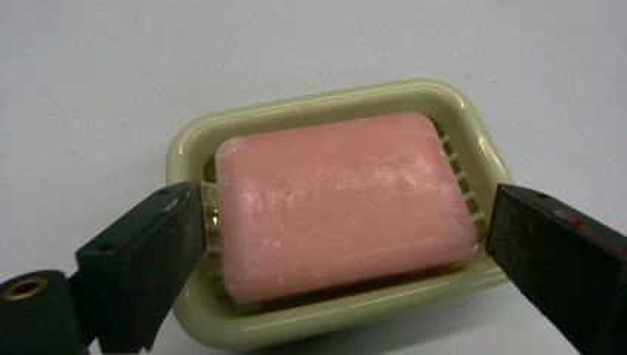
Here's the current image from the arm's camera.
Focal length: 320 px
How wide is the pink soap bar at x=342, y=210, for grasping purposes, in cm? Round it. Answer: Approx. 5 cm.
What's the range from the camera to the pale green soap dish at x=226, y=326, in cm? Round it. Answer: Approx. 9 cm.
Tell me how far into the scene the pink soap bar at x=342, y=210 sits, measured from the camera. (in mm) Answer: Approx. 96 mm.
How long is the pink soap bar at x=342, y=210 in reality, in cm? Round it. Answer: Approx. 7 cm.
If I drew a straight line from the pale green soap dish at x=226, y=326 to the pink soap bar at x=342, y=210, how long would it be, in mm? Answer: Approx. 48 mm.
